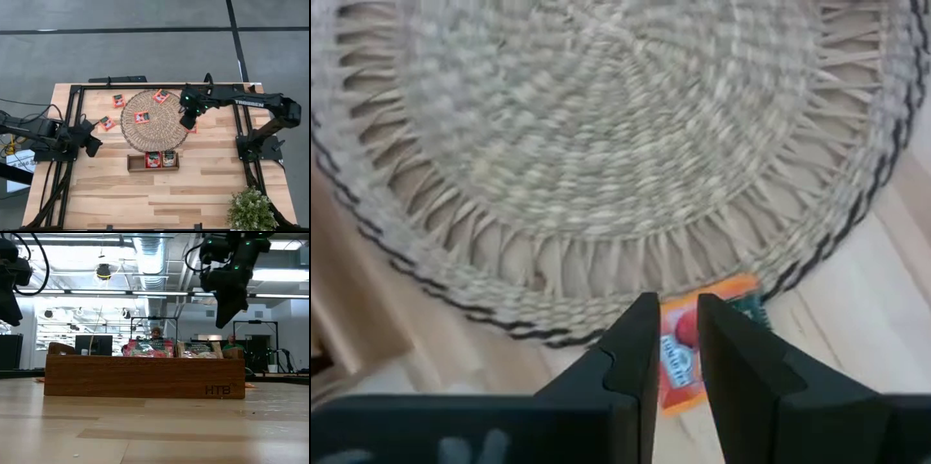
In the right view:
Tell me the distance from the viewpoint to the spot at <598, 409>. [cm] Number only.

4

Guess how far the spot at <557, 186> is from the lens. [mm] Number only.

246

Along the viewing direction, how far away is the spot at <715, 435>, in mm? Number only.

236

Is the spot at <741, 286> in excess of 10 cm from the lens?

yes

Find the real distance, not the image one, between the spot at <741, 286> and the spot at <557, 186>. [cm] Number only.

12

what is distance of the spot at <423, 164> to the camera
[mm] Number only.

256

